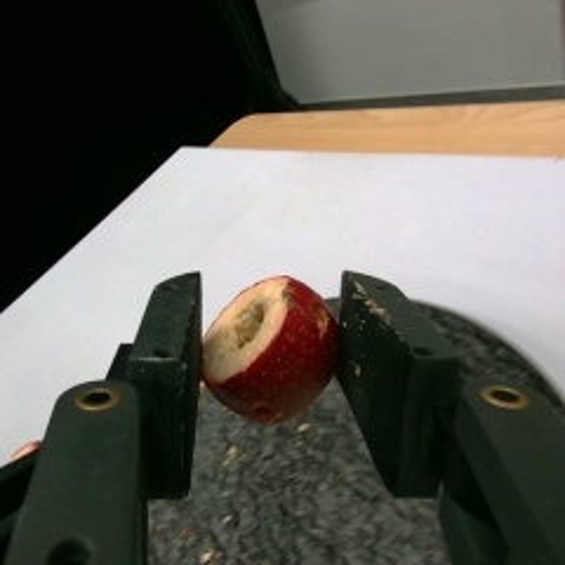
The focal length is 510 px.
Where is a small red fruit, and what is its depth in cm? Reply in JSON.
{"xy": [271, 337], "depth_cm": 8.7}
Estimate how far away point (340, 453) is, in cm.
22.8
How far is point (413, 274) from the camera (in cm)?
29.8
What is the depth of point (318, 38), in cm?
141.1
